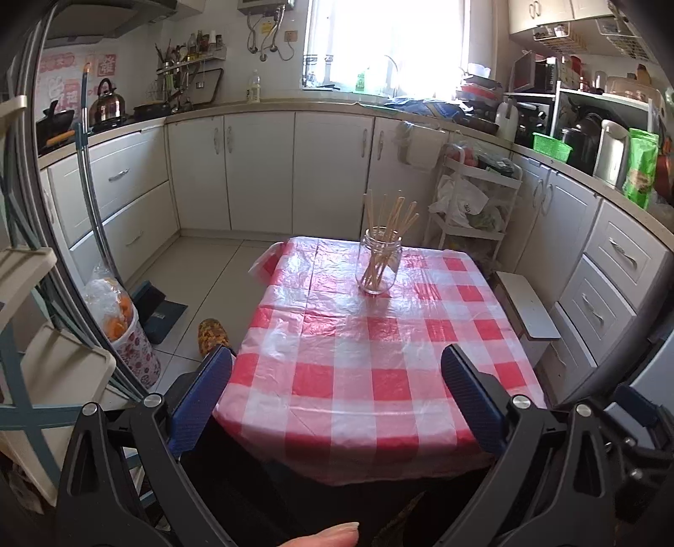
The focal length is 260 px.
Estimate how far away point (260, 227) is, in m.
1.400
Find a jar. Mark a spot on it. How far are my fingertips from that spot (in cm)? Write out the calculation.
Where the fingertips would meet: pixel (334, 341), depth ≈ 13.1 cm
Jar: pixel (378, 263), depth ≈ 47.8 cm
Forward = object depth − fingertip depth = 47.8 − 13.1 = 34.7 cm
Right of the fingertips ≈ 7.9 cm
Down from the fingertips ≈ -5.5 cm
Distance = √(forward² + right² + down²) = √(34.7² + 7.9² + (-5.5)²) = 36.0 cm
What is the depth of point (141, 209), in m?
1.009
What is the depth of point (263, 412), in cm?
28.6
